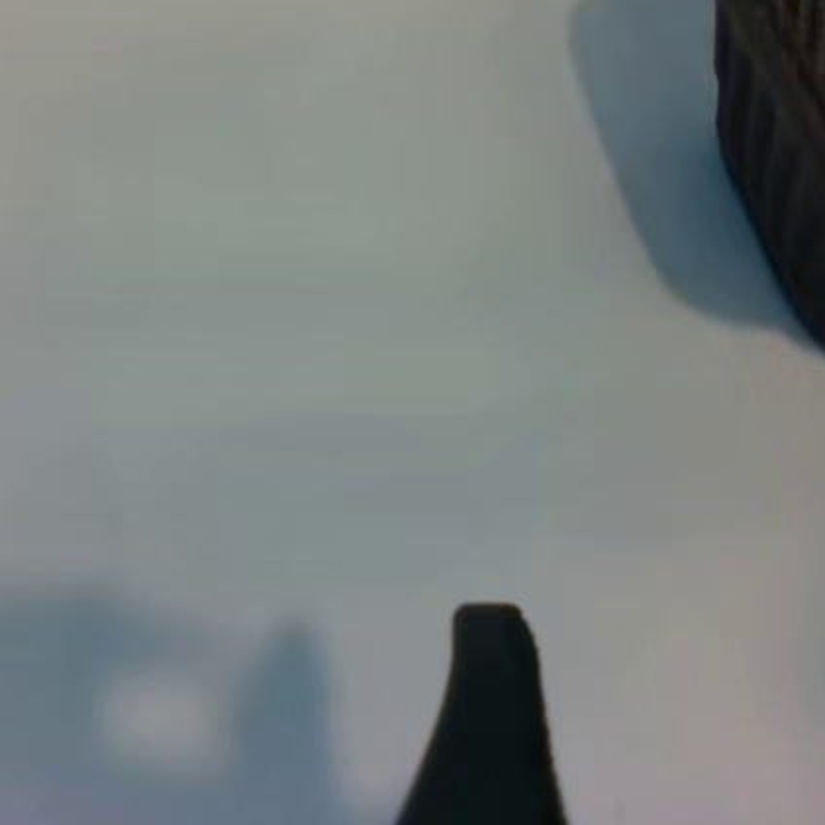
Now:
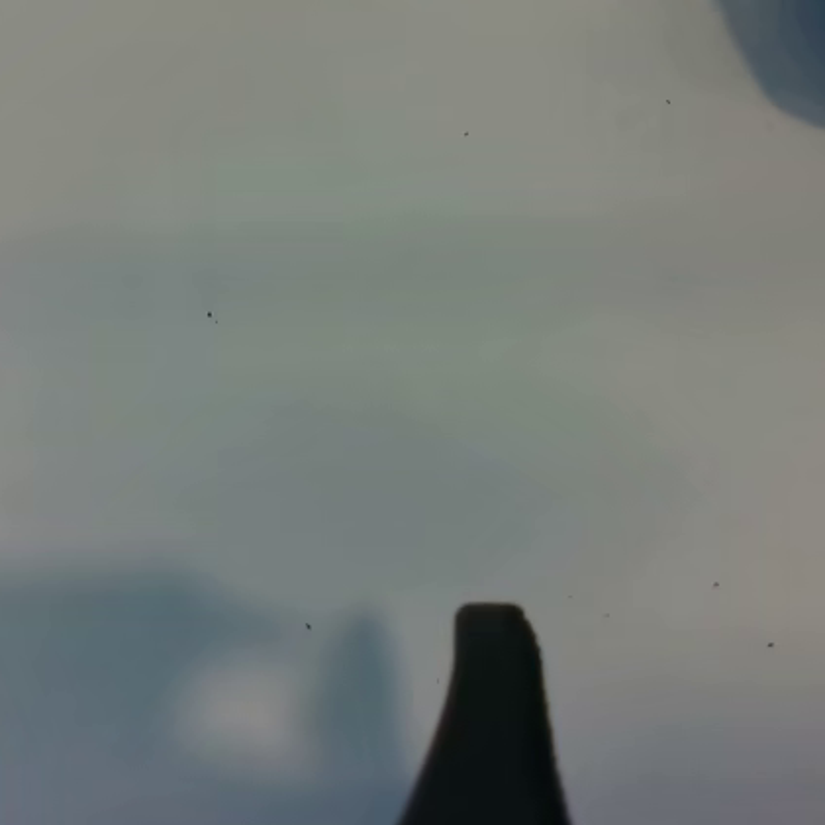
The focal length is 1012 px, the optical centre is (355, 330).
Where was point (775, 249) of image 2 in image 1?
[677, 444]
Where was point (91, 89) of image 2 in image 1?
[0, 268]
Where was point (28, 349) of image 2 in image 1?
out of view
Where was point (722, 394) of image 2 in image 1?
[627, 601]
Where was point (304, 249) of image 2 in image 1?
[214, 444]
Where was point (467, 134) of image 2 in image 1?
[379, 319]
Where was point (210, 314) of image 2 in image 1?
[116, 516]
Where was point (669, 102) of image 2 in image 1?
[575, 287]
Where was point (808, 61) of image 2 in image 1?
[707, 246]
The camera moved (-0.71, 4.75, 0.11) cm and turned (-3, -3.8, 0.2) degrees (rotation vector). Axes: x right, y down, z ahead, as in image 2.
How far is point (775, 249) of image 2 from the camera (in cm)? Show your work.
Match in image 1: (677, 444)
Lens distortion: small
Without the rotation = (677, 444) rotated by (3, 3.8, -0.2) degrees = (751, 391)
Shift in y = 391 - 249 = 142 px
Pixels from centre = 391 - 330 = 61 px
Depth = (focal length · move down - pixels from centre · move ahead) / shift = (1012 · 4.75 - 61 · 0.11) / 142 = (4807 - 6.71) / 142 = 4800.29 / 142 = 33.8 cm
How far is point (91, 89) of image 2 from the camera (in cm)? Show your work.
Match in image 1: (0, 268)
Lens distortion: small
Without the rotation = (0, 268) rotated by (3, 3.8, -0.2) degrees = (72, 218)
Shift in y = 218 - 89 = 129 px
Pixels from centre = 218 - 330 = -112 px
Depth = (focal length · move down - pixels from centre · move ahead) / shift = (1012 · 4.75 - (-112) · 0.11) / 129 = (4807 - (-12.32)) / 129 = 4819.32 / 129 = 37.4 cm
